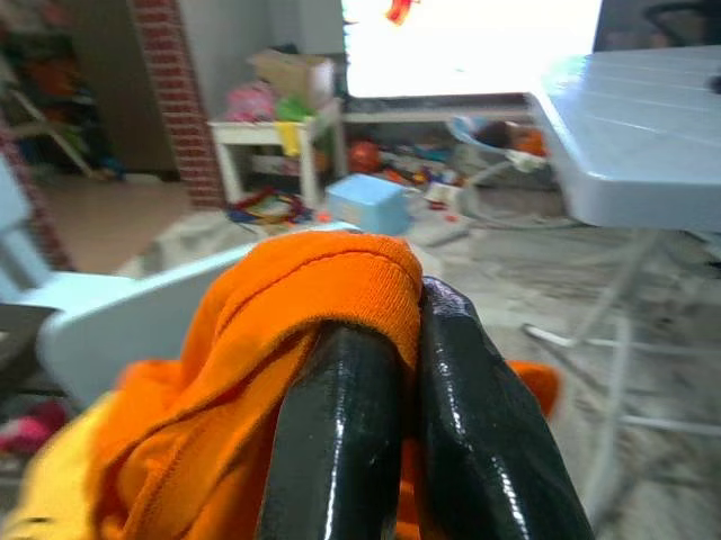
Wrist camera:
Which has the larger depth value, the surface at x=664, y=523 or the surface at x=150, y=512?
The surface at x=664, y=523
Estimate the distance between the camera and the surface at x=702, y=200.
Around 0.360 m
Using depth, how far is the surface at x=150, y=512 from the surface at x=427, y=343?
Around 0.070 m
